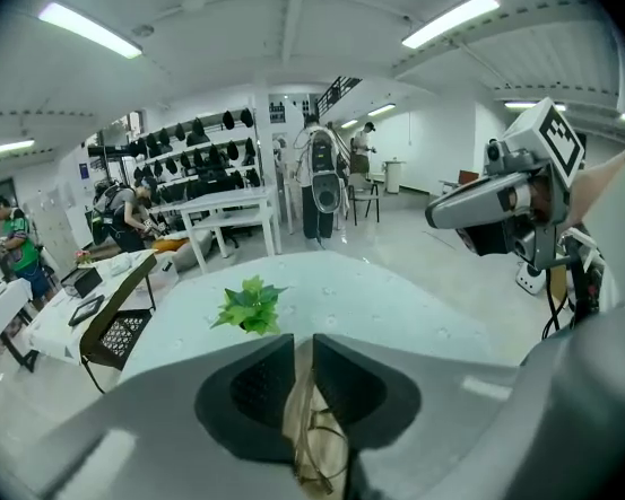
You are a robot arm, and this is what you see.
**Question:** What's the distance from my viewpoint to pixel column 395, row 220?
**Answer:** 2.74 metres

**Question:** Say the depth of pixel column 168, row 295.
**Answer:** 0.34 metres

**Question:** Tell me which of pixel column 162, row 129 and pixel column 194, row 205 sits nearer to the lens.
**Answer:** Pixel column 194, row 205

**Question:** i need the depth for pixel column 263, row 145
**Answer:** 2.44 metres

**Question:** how much farther is pixel column 405, row 130 compared to pixel column 459, row 264
**Answer:** 1.88 metres

